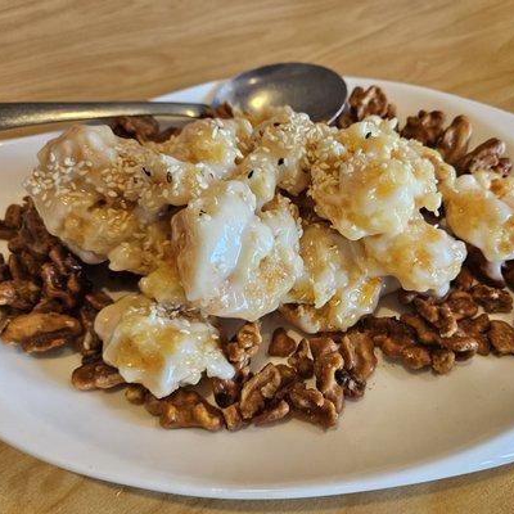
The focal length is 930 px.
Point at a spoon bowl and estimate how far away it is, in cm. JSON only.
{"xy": [287, 90], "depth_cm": 43.4}
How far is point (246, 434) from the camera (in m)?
0.32
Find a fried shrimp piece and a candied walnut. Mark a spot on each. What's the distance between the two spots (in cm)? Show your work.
Fried shrimp piece: pixel (111, 195), depth ≈ 34.3 cm
Candied walnut: pixel (41, 330), depth ≈ 33.7 cm
Difference across the image ≈ 5.5 cm
Depth difference = 34.3 - 33.7 = 0.6 cm
Total distance = √(difference across the image² + depth difference²) = √(5.5² + 0.6²) = 5.5 cm
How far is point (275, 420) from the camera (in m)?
0.32
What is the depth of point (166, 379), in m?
0.32
